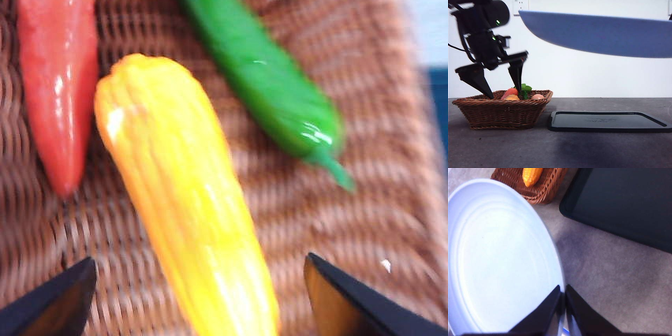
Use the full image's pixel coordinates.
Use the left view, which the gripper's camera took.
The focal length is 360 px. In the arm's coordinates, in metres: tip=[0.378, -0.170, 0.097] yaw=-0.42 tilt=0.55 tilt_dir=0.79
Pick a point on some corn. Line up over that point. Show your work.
Corn: at (189, 226)
Spot straight below the gripper: (195, 261)
Gap right in the picture: about -0.003 m
Gap up in the picture: about 0.014 m
Picture right, in the arm's axes = (cos(yaw), sin(yaw)) = (cos(-0.42), sin(-0.42)) = (0.913, -0.408)
Picture up, in the arm's axes = (-sin(yaw), cos(yaw)) = (0.408, 0.913)
Move = gap right * picture right + gap up * picture up = -0.003 * (0.913, -0.408) + 0.014 * (0.408, 0.913) = (0.003, 0.014) m
Target = tip + move = (0.378, -0.170) + (0.003, 0.014) = (0.381, -0.156) m
Distance to move = sqrt(0.003^2 + 0.014^2) = 0.014 m
Lined up before moving (within 0.02 m)? 0.014 < 0.02, so yes
